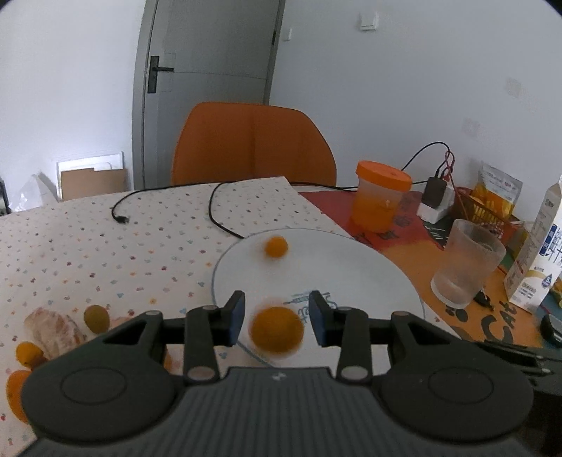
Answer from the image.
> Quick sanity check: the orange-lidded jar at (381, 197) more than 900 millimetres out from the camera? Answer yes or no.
No.
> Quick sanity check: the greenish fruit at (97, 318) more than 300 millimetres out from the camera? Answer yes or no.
No.
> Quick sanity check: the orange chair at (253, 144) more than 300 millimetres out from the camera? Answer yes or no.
Yes.
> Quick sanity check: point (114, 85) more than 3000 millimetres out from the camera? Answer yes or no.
No.
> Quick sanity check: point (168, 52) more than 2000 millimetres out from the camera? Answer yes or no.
No.
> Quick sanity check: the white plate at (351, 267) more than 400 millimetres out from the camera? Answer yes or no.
No.
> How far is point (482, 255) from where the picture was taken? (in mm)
Close to 238 millimetres.
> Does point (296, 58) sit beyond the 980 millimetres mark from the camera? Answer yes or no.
Yes.
